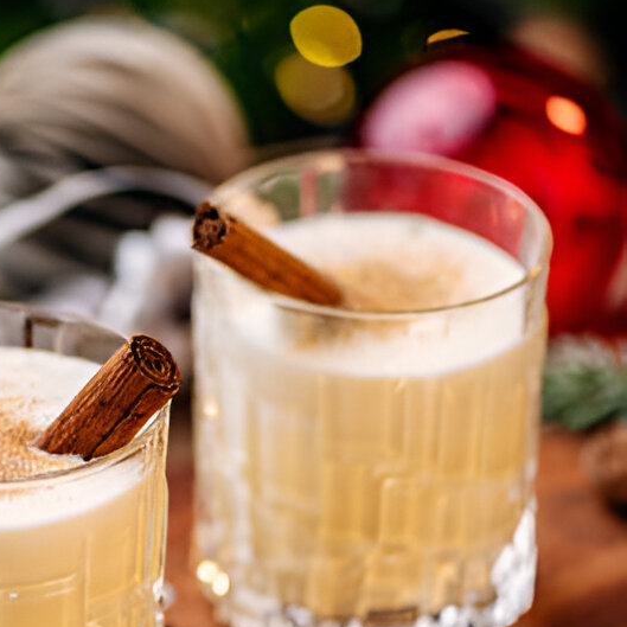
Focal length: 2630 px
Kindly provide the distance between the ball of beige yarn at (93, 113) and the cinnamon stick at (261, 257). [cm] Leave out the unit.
17.9
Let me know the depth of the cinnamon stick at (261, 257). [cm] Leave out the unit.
60.9
